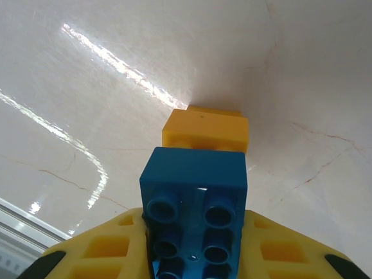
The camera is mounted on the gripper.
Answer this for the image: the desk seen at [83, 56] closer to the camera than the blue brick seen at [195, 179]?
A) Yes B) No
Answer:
B)
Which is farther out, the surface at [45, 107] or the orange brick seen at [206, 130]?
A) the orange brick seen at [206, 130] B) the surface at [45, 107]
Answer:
B)
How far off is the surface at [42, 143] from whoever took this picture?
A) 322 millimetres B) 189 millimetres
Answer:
B)
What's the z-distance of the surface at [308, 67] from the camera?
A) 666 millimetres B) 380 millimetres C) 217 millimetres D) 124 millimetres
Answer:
D)
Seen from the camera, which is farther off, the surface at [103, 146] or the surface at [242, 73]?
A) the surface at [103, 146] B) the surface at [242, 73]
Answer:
A)
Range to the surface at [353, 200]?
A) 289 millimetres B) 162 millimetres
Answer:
B)
